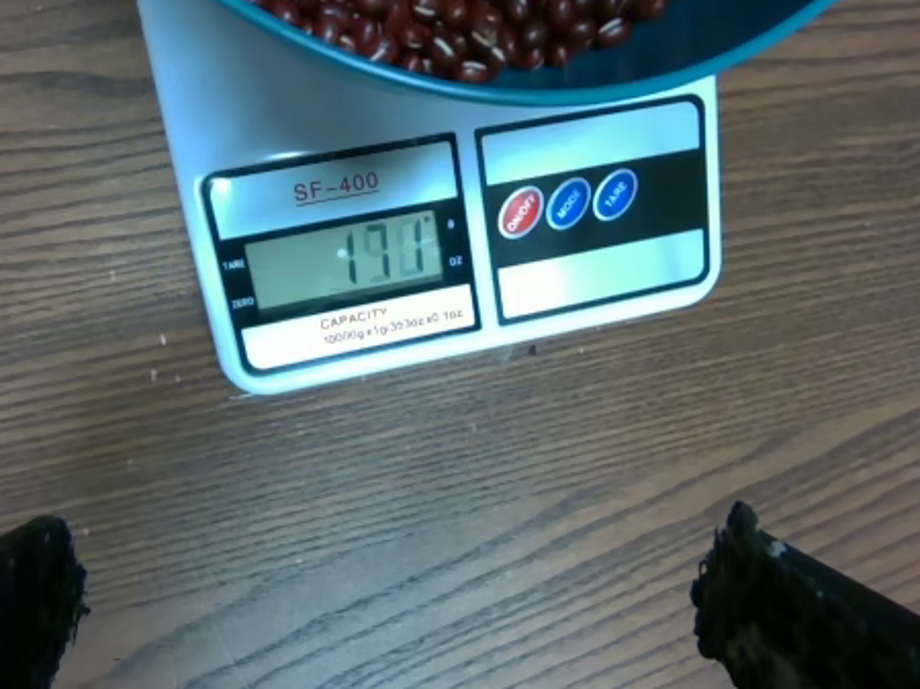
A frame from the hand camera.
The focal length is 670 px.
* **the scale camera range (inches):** 7.3
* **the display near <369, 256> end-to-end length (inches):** 2.0
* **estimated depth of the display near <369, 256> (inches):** 7.2
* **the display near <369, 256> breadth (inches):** 0.7
